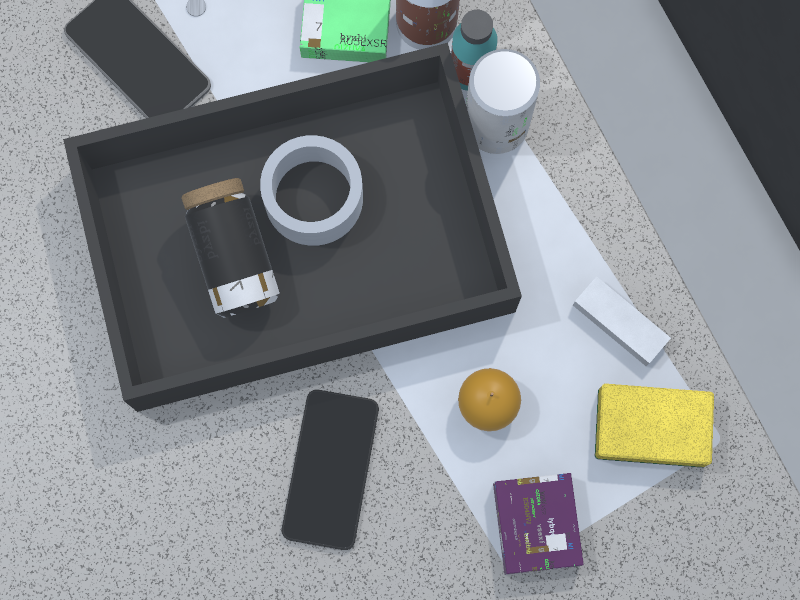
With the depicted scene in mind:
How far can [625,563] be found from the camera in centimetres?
139.5

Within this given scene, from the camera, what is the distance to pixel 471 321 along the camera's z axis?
1430 millimetres

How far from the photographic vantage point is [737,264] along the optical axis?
213.6cm

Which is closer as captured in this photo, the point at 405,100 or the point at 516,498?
the point at 516,498

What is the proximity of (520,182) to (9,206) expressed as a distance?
0.51 meters

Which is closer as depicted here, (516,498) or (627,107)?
(516,498)

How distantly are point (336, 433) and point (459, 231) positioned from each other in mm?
235

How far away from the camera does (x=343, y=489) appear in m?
1.40

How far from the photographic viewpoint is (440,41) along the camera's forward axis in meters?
1.49

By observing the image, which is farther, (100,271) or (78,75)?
(78,75)

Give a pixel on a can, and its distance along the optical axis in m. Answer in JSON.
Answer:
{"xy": [502, 99], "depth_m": 1.364}

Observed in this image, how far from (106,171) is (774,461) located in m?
0.71

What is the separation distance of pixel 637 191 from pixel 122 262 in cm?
94.8

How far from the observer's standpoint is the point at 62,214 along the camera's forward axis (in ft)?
4.81

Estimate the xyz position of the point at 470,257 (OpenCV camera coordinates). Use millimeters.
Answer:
(70, -42, 1455)

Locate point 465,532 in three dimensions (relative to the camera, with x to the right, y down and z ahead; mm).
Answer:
(62, 221, 1401)

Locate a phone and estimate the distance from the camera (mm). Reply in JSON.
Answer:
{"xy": [330, 470], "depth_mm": 1405}

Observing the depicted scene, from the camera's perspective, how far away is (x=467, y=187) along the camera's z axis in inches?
57.87

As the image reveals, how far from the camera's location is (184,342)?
1.44m
